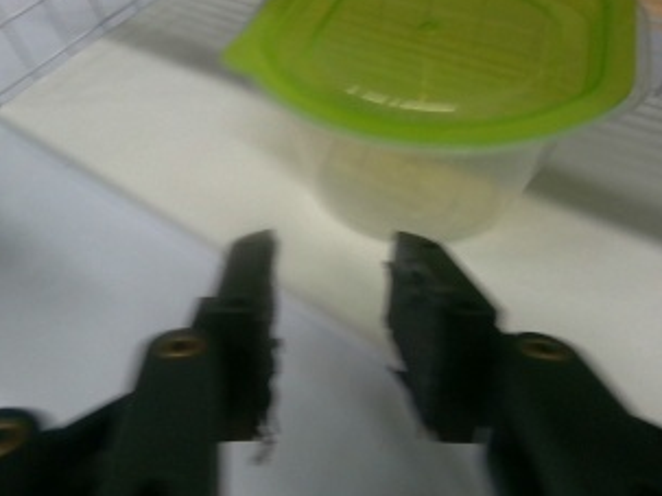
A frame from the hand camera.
what is distance of pixel (x=267, y=62) to the camera
Report lengths in cm. -> Approximately 13 cm
What's the camera's distance to pixel (x=505, y=405) in cm? -> Approximately 7 cm
Estimate the distance between the camera and pixel (x=263, y=42). Report lengths in cm. -> Approximately 13 cm
What is the depth value of pixel (x=217, y=143) in cm? -> Approximately 20 cm
Can you tell how far pixel (x=134, y=86) is from the camera in cm? -> Approximately 23 cm
